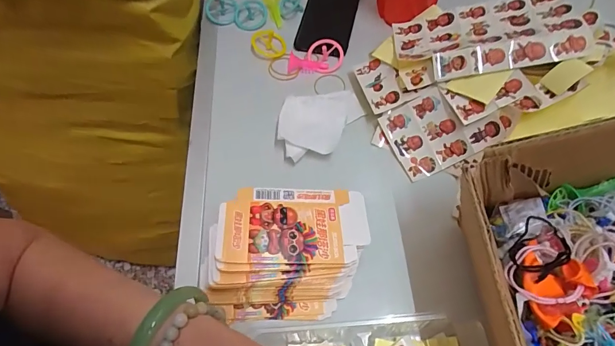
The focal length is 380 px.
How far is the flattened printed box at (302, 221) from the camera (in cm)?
37.3
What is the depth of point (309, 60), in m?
0.514
